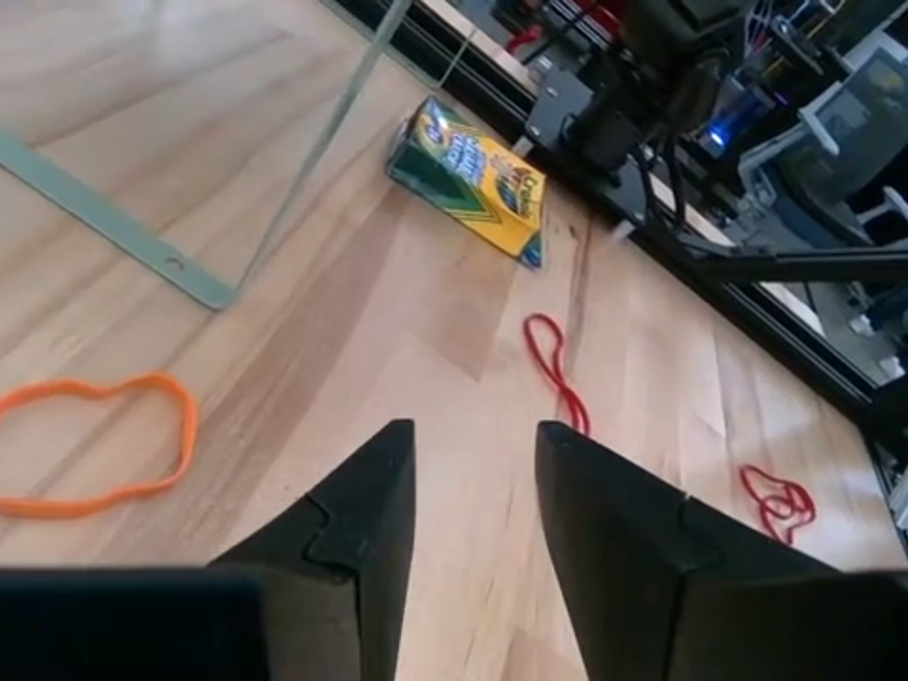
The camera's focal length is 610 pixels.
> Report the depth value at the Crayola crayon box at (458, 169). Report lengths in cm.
37.6 cm
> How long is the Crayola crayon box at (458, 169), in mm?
102 mm
